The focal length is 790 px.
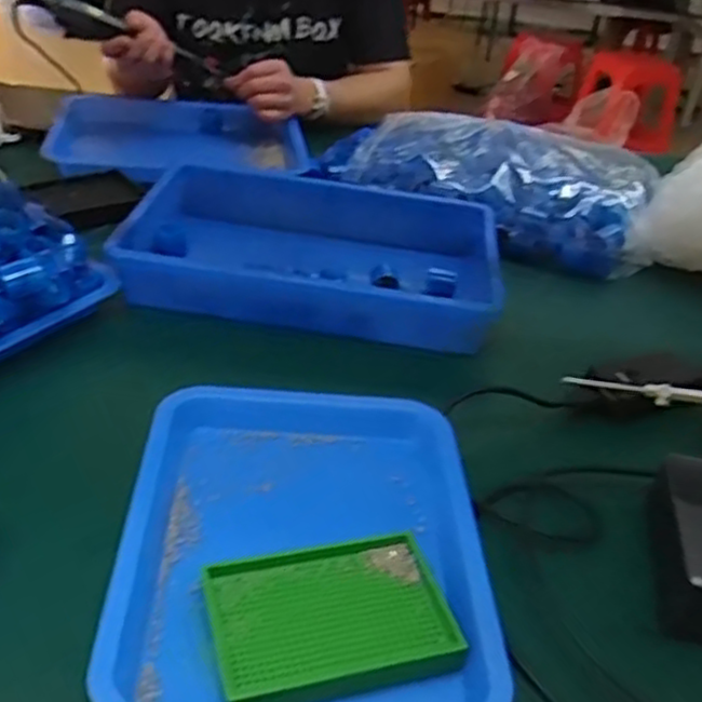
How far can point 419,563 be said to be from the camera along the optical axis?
19.77 inches

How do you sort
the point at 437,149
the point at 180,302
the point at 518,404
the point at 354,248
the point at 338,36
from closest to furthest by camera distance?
the point at 518,404 → the point at 180,302 → the point at 354,248 → the point at 437,149 → the point at 338,36

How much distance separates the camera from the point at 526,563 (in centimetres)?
51.0

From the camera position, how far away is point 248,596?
1.539 feet

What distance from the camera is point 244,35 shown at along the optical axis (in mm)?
1312

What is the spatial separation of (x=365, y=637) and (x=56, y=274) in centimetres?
42.7

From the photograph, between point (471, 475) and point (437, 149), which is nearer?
point (471, 475)

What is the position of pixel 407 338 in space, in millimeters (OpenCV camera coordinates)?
(54, -12, 750)

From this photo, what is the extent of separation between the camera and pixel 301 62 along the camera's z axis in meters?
1.348

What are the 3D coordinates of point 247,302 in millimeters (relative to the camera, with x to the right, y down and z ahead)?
(-100, -46, 762)

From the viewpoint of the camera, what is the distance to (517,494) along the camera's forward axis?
1.911ft

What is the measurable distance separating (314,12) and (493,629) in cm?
111.1

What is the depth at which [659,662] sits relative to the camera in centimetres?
47.9

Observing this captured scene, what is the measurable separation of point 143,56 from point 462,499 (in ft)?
2.617

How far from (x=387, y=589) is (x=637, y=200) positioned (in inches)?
24.14

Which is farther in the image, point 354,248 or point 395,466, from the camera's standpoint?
point 354,248

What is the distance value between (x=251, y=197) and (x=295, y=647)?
0.628 m

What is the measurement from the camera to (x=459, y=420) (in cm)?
64.1

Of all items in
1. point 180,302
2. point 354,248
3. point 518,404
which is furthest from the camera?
point 354,248

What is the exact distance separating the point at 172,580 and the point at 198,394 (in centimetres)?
15.9

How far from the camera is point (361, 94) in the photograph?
132.8 cm

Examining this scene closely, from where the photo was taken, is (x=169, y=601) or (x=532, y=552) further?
(x=532, y=552)

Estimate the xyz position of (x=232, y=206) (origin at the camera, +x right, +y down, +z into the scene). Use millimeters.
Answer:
(-145, -176, 963)
